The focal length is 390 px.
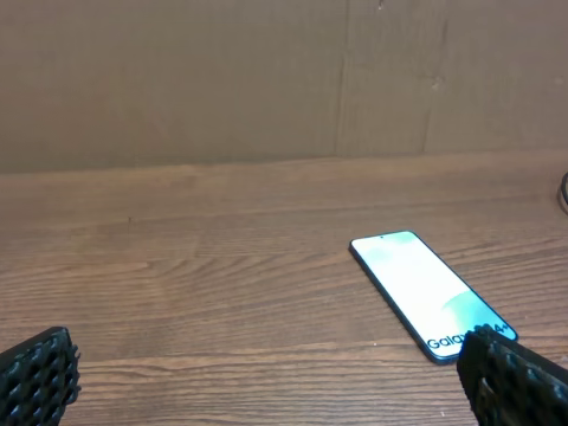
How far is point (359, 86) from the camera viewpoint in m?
0.581

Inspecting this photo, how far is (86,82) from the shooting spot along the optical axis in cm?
53.7

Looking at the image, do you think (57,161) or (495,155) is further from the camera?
(495,155)

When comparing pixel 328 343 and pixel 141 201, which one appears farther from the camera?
pixel 141 201

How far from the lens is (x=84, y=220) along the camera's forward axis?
1.505ft

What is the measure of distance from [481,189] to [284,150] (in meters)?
0.287

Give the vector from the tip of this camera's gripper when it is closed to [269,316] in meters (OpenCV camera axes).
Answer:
(-0.006, 0.055, 0.234)

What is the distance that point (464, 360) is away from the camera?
9.0 cm

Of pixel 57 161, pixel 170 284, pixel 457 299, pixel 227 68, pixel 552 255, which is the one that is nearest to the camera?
pixel 457 299

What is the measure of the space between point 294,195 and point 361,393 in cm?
29.3

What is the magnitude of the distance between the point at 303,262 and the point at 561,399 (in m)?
0.331

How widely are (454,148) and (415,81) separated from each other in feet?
0.460

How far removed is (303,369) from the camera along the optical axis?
0.932 ft

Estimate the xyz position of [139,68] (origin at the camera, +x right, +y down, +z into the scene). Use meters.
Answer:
(-0.207, -0.207, 0.536)

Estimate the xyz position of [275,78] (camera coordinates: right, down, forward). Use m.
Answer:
(-0.014, -0.196, 0.563)

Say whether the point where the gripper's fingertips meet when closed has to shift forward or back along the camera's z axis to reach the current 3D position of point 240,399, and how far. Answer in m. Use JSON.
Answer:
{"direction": "forward", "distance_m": 0.167}

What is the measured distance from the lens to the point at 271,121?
0.594 meters

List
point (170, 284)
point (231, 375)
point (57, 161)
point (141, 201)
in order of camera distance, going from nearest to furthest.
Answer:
point (231, 375) → point (170, 284) → point (141, 201) → point (57, 161)

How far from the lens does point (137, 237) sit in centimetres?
42.9

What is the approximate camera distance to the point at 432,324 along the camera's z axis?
313mm

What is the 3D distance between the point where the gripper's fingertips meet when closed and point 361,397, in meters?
0.203

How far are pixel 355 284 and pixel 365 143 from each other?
324mm

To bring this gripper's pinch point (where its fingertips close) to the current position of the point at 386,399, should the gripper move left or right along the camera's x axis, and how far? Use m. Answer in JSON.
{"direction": "right", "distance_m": 0.076}

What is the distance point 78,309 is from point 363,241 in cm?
28.3

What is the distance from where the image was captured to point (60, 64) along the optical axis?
0.522 meters

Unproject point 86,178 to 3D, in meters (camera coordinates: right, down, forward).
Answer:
(-0.299, -0.053, 0.564)

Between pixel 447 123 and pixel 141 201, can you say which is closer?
pixel 141 201
